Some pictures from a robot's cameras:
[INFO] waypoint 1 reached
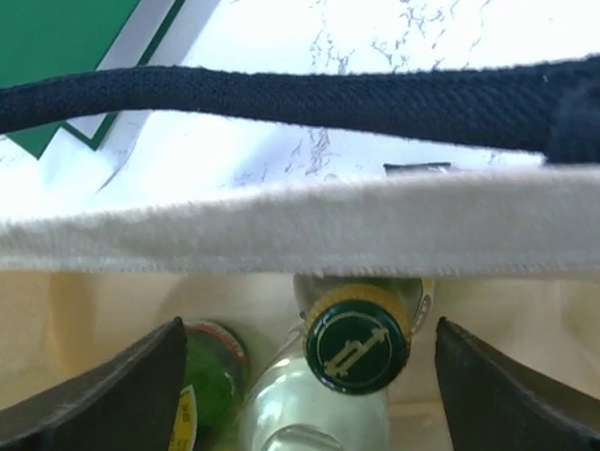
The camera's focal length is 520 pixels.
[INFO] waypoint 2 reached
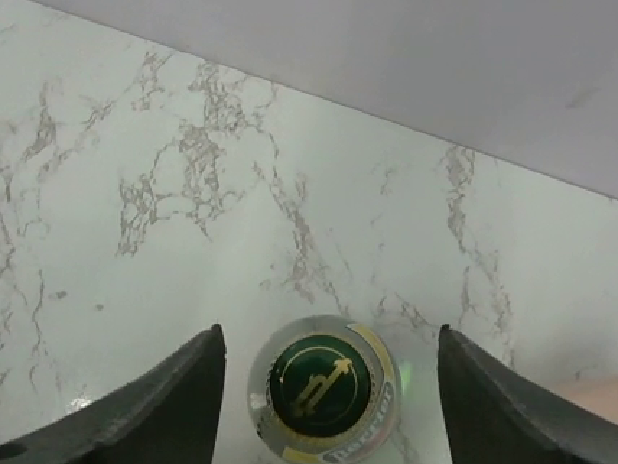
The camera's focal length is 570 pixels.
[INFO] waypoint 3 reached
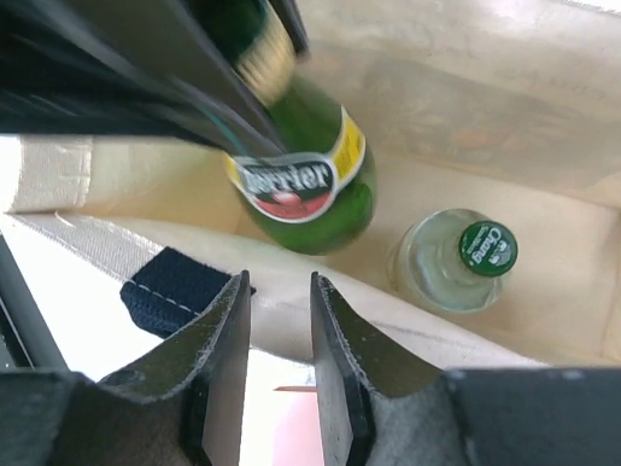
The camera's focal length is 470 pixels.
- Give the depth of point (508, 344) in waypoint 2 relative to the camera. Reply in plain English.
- Roughly 318 mm from the viewpoint.
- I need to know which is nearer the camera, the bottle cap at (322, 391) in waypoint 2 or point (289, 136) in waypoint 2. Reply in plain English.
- Should be the bottle cap at (322, 391) in waypoint 2.
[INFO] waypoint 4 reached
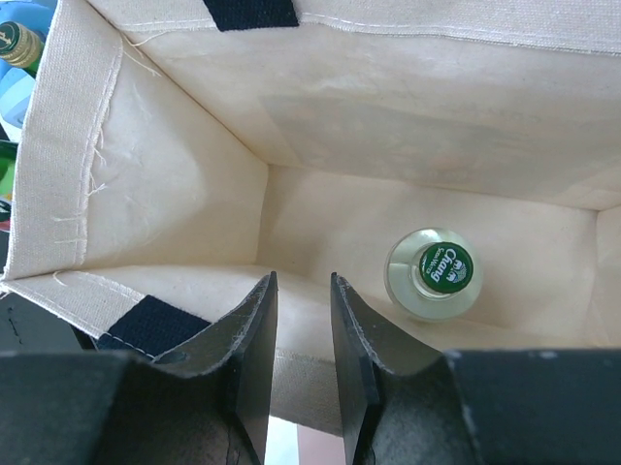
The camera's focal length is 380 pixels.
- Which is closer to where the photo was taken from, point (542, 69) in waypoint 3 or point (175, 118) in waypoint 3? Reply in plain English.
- Point (175, 118) in waypoint 3 is nearer the lens.
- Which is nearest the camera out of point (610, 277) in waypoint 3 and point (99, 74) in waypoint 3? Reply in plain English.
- That would be point (99, 74) in waypoint 3.
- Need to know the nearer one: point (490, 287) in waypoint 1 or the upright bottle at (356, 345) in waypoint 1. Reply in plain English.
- I'd say the upright bottle at (356, 345) in waypoint 1.
